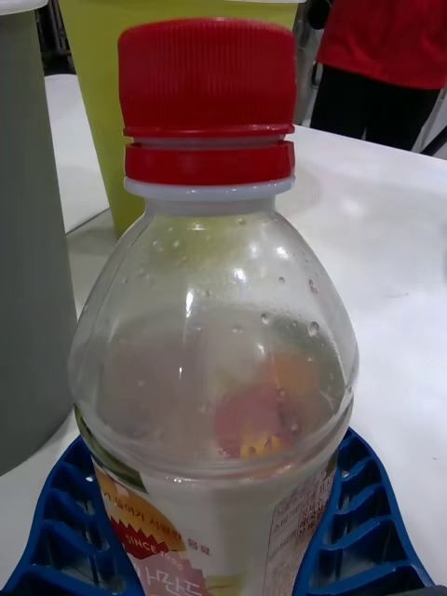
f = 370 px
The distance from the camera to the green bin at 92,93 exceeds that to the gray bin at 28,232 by 14 centimetres.
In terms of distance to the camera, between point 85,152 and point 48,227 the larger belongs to point 85,152.
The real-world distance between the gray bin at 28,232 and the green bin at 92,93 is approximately 20 centimetres.
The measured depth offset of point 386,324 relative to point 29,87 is 21 centimetres.
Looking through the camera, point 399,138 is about 135 centimetres away.
